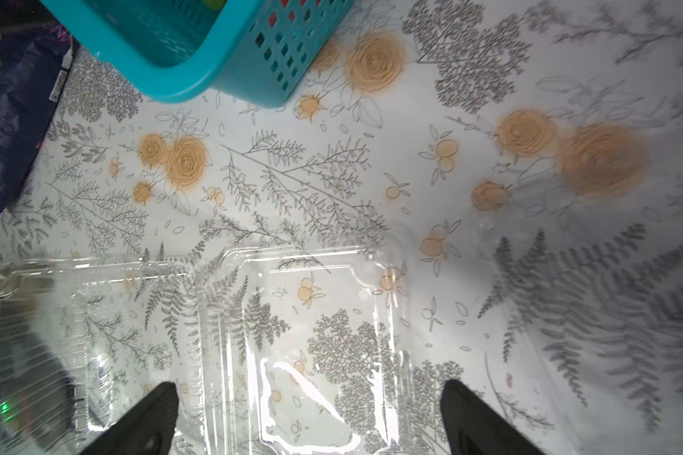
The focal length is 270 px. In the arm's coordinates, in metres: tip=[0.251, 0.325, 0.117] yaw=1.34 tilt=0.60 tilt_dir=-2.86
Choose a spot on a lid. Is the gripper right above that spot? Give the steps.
Lid: at (306, 371)
Going straight down, the gripper lands at: (353, 325)
Gap right in the picture: about -0.036 m
Gap up in the picture: about -0.035 m
Picture right, in the arm's axes = (cos(yaw), sin(yaw)) = (cos(1.34), sin(1.34)) = (0.229, 0.973)
Picture up, in the arm's axes = (-sin(yaw), cos(yaw)) = (-0.973, 0.229)
Move = gap right * picture right + gap up * picture up = -0.036 * (0.229, 0.973) + (-0.035) * (-0.973, 0.229) = (0.026, -0.043) m
Goal = tip + move = (0.251, 0.325) + (0.026, -0.043) = (0.277, 0.282) m
Length of the move = sqrt(0.026^2 + (-0.043)^2) = 0.050 m
Lined up (within 0.02 m)? 0.050 >= 0.02, so no
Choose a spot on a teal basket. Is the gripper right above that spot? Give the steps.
Teal basket: at (260, 63)
Going straight down, the gripper lands at: (353, 325)
Gap right in the picture: about -0.042 m
Gap up in the picture: about 0.148 m
Picture right, in the arm's axes = (cos(yaw), sin(yaw)) = (cos(1.34), sin(1.34)) = (0.229, 0.973)
Picture up, in the arm's axes = (-sin(yaw), cos(yaw)) = (-0.973, 0.229)
Move = gap right * picture right + gap up * picture up = -0.042 * (0.229, 0.973) + 0.148 * (-0.973, 0.229) = (-0.154, -0.007) m
Goal = tip + move = (0.251, 0.325) + (-0.154, -0.007) = (0.097, 0.318) m
Length of the move = sqrt((-0.154)^2 + (-0.007)^2) = 0.154 m
Lined up (within 0.02 m)? 0.154 >= 0.02, so no
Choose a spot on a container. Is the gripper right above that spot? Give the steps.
Container: at (70, 356)
Going straight down, the gripper lands at: (353, 325)
Gap right in the picture: about -0.298 m
Gap up in the picture: about -0.054 m
Picture right, in the arm's axes = (cos(yaw), sin(yaw)) = (cos(1.34), sin(1.34)) = (0.229, 0.973)
Picture up, in the arm's axes = (-sin(yaw), cos(yaw)) = (-0.973, 0.229)
Move = gap right * picture right + gap up * picture up = -0.298 * (0.229, 0.973) + (-0.054) * (-0.973, 0.229) = (-0.016, -0.302) m
Goal = tip + move = (0.251, 0.325) + (-0.016, -0.302) = (0.235, 0.023) m
Length of the move = sqrt((-0.016)^2 + (-0.302)^2) = 0.302 m
Lined up (within 0.02 m)? 0.302 >= 0.02, so no
